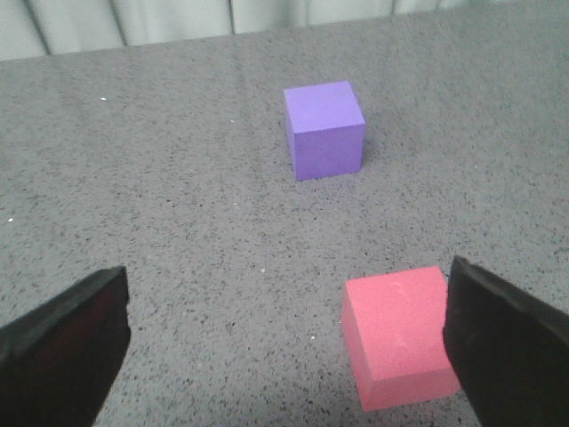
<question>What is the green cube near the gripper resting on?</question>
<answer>The cube near the gripper is pink, not green, and it rests on a grey speckled surface.</answer>
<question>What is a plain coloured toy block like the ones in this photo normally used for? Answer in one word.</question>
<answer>Stacking</answer>
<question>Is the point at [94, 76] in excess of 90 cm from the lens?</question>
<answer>No</answer>
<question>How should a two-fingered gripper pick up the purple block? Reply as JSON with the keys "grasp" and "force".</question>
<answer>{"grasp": "close the fingers on two opposite side faces", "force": "gentle but firm"}</answer>
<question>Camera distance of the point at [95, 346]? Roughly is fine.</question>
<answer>8 cm</answer>
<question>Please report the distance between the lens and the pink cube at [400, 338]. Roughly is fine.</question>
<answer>25 cm</answer>
